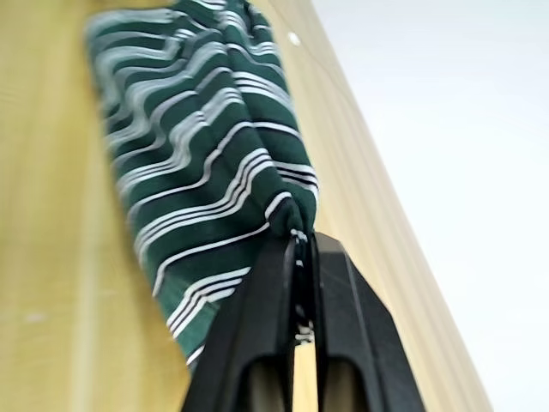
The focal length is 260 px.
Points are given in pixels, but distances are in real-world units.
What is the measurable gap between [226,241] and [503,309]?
735 millimetres

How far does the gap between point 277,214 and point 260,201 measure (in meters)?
0.014

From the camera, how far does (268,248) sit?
0.251 feet

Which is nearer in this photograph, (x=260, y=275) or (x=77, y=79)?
(x=260, y=275)

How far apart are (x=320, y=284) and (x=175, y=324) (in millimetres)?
96

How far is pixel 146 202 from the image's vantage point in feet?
0.490

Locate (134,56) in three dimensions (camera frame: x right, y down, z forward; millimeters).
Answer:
(-105, -121, 190)

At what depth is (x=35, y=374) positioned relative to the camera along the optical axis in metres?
0.118

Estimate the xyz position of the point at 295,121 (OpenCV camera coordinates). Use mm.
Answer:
(9, -51, 134)

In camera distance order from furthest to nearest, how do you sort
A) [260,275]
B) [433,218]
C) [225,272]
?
1. [433,218]
2. [225,272]
3. [260,275]

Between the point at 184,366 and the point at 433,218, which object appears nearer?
the point at 184,366

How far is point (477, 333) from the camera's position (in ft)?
2.023

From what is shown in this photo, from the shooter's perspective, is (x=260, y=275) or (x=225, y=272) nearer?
(x=260, y=275)

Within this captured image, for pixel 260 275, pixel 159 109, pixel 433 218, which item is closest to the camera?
pixel 260 275

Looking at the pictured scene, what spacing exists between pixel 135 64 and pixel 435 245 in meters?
0.723

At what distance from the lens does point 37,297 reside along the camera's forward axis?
0.128m

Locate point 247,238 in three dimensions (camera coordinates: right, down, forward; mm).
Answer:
(-14, 8, 120)

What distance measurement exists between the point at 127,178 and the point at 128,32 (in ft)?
0.416

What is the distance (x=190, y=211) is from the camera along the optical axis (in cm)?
13.9

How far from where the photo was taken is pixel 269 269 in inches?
2.72

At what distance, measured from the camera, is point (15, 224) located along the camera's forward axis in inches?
5.21

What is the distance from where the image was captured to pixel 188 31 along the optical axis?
202 millimetres
